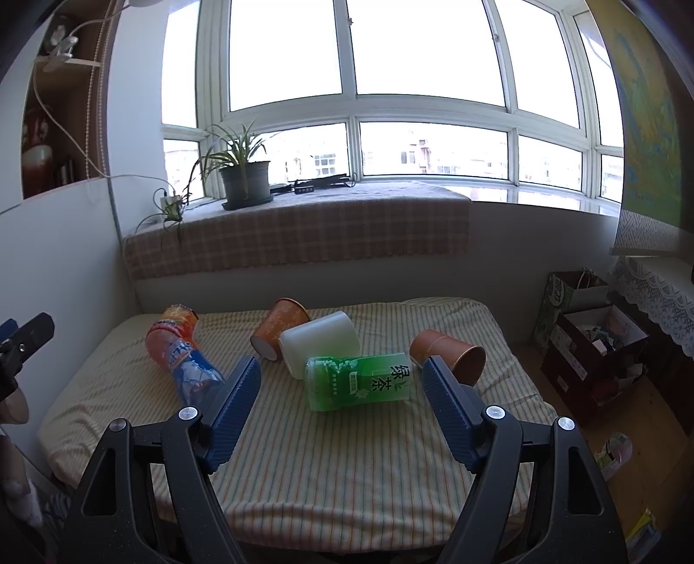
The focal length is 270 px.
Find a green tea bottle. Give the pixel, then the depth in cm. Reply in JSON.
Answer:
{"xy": [360, 382], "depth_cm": 27.5}

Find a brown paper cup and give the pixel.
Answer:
[449, 354]

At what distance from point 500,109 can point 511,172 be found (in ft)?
1.234

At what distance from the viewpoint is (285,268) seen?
60.4 centimetres

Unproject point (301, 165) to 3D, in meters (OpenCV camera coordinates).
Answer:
(-0.208, -0.622, 1.241)

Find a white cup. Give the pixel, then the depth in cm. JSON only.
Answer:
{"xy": [321, 343], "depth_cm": 33.3}

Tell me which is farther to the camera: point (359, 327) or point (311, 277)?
point (311, 277)

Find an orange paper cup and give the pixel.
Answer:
(280, 328)

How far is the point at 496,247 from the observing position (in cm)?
57.6

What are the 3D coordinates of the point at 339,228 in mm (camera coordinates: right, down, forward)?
(-6, -128, 569)

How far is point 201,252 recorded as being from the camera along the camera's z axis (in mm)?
592

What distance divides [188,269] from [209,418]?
2.138 feet

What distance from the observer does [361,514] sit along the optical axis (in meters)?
0.174

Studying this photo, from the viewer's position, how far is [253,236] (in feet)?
1.890

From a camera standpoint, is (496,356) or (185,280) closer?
(496,356)

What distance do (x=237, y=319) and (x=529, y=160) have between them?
1.671m

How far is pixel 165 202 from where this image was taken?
0.718m

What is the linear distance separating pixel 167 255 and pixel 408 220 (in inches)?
24.03

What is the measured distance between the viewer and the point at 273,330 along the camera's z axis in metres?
0.378

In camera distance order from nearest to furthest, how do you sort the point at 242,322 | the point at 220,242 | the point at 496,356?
the point at 496,356
the point at 242,322
the point at 220,242

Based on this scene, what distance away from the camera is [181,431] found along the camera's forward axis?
6.1 centimetres
